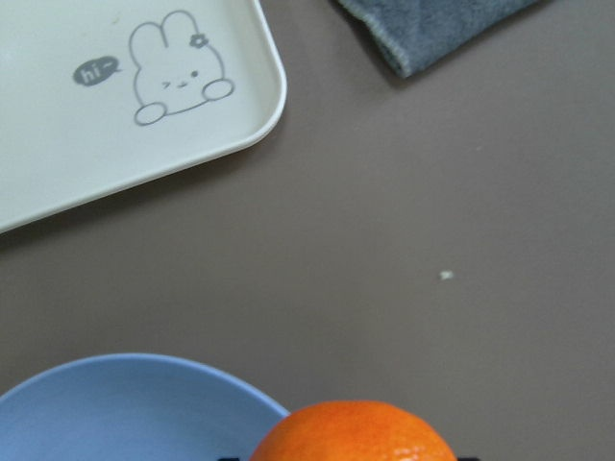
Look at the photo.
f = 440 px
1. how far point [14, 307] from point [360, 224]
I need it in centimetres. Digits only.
19.8
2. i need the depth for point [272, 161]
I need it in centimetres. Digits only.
24.7
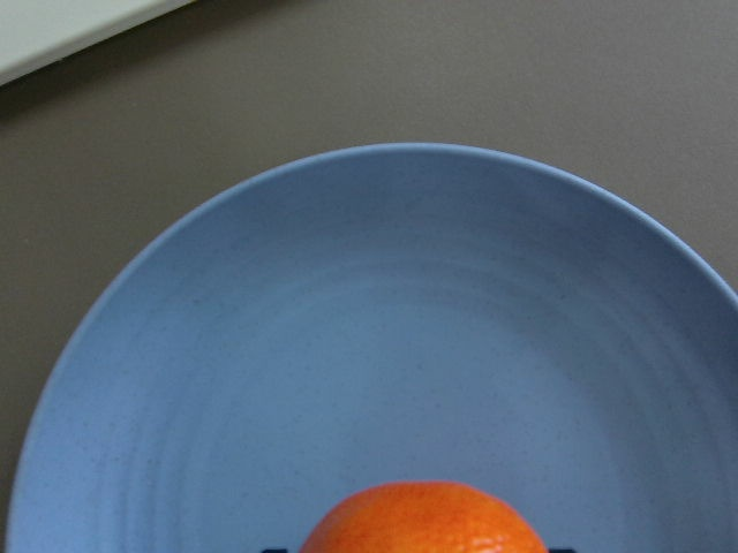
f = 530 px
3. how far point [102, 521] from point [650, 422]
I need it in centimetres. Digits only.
17.3
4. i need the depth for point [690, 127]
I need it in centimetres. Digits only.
18.5
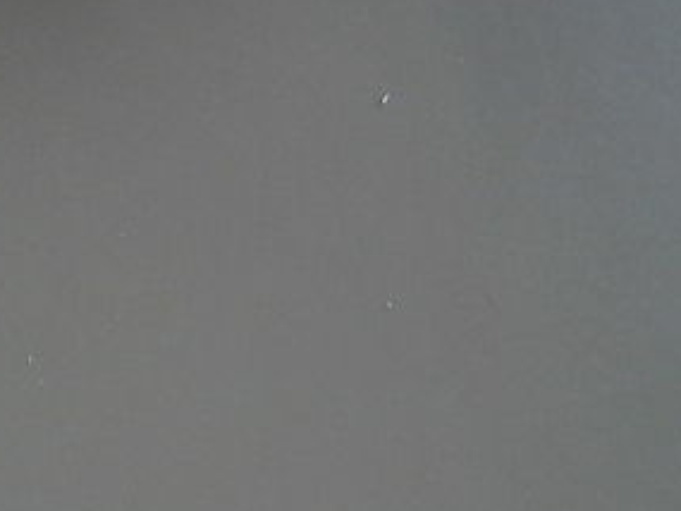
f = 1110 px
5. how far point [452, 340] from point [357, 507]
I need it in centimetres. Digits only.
6.1
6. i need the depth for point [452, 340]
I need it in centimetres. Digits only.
35.3
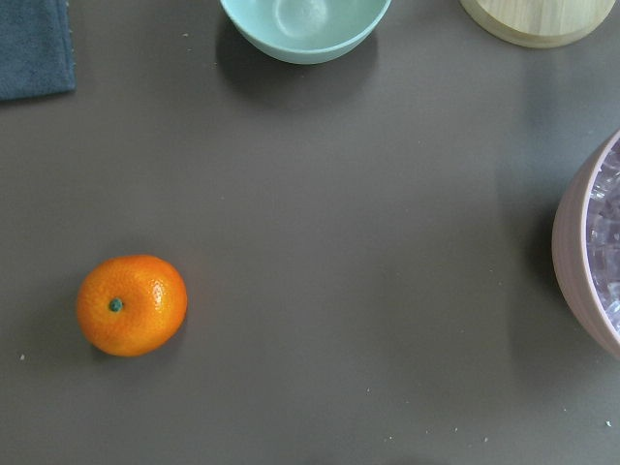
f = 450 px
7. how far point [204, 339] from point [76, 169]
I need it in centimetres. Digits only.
17.4
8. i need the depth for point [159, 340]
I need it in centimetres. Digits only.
31.1
